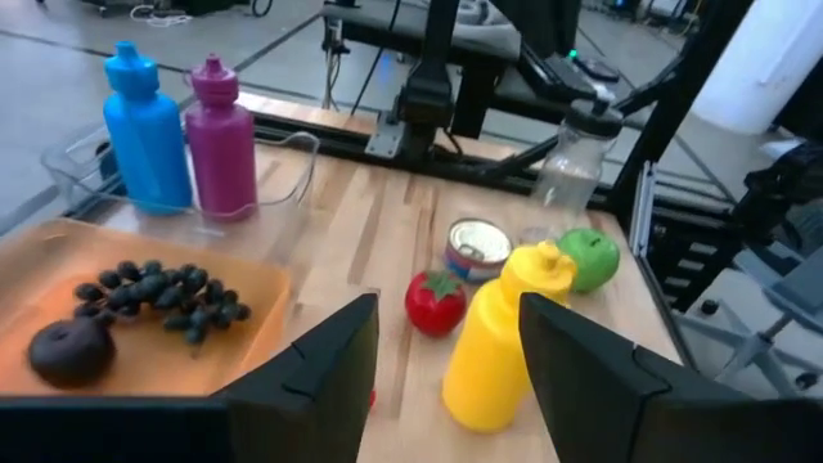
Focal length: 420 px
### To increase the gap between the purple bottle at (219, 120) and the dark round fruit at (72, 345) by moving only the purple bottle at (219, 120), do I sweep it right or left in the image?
Right

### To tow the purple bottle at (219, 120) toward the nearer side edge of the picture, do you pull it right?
No

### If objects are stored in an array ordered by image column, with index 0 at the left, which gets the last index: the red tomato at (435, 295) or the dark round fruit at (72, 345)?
The red tomato

